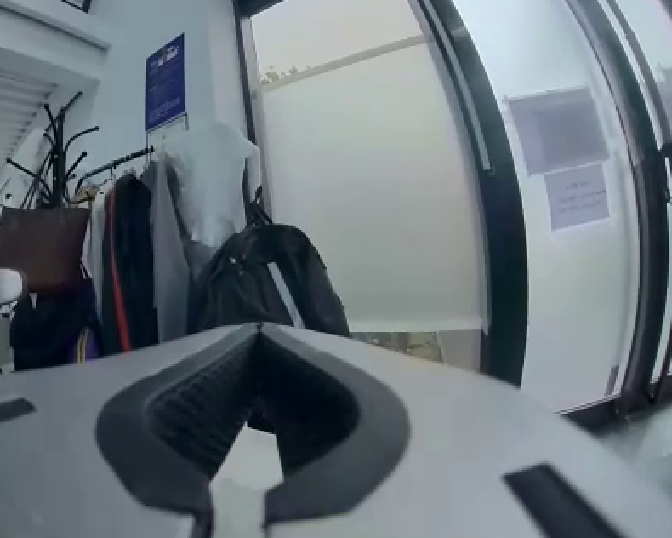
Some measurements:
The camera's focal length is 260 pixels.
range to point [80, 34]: 25.3 in.
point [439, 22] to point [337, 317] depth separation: 4.1 in.
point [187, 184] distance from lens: 27.6 in.
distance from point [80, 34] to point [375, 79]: 73.9 in.
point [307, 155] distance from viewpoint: 42.5 in.
